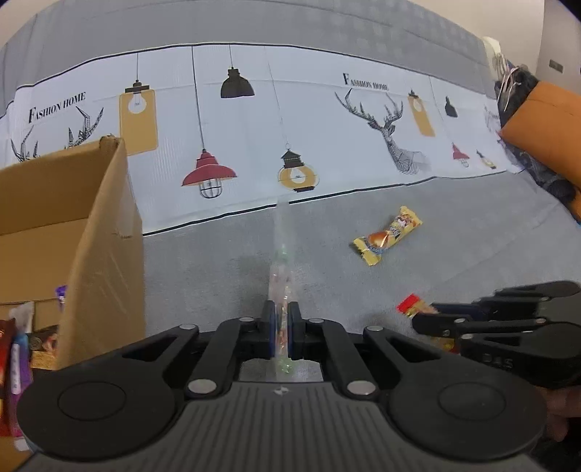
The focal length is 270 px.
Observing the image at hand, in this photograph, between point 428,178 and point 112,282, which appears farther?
point 428,178

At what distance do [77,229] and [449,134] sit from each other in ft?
2.681

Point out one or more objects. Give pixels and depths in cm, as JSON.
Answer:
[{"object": "grey sofa cover", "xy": [454, 225], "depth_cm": 39.8}, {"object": "open brown cardboard box", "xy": [98, 232], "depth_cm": 15.3}]

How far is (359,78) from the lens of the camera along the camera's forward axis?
50.7 cm

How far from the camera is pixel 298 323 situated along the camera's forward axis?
4.41 inches

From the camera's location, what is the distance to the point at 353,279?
299 millimetres

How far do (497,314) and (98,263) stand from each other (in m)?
0.294

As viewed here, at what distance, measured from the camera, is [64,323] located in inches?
3.67

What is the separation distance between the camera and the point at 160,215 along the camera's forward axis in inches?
13.33

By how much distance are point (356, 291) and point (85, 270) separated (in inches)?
10.00

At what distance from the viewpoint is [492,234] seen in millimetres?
398

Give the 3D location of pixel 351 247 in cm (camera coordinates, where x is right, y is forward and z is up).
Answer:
(7.6, 33.4, -1.5)

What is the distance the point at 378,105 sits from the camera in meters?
0.521

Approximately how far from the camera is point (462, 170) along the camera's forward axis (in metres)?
0.563

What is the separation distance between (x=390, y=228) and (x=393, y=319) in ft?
0.411

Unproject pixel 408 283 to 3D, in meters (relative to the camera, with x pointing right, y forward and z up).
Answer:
(0.141, 0.299, -0.056)

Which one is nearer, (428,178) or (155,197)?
(155,197)

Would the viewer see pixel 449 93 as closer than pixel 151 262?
No
